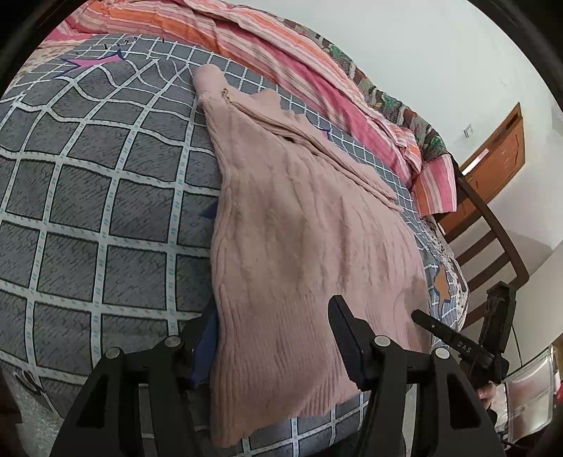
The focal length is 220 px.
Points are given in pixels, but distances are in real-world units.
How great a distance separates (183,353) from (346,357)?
67 mm

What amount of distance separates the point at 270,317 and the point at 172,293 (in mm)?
55

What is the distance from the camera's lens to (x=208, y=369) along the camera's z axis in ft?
0.250

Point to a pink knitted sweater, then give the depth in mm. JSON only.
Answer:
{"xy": [299, 246], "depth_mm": 138}

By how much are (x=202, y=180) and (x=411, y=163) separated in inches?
31.32

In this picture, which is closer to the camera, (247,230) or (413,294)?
(247,230)

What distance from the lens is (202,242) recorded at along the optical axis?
0.121m

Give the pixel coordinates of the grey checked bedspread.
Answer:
(88, 211)

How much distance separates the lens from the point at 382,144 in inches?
23.06

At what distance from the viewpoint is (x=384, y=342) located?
72mm

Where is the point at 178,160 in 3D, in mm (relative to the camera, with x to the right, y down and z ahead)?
(-67, -56, 126)

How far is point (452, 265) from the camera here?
22.37 inches

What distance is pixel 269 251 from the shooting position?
0.415ft

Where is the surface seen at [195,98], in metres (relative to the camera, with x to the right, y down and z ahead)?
(-0.097, -0.170, 0.197)

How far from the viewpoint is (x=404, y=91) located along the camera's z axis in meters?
0.611

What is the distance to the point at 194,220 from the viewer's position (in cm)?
12.1

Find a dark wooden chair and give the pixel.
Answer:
(493, 225)

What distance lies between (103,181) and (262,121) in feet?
0.555

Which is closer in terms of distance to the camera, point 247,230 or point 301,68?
point 247,230

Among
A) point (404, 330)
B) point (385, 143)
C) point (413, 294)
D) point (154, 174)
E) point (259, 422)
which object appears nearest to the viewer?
point (259, 422)
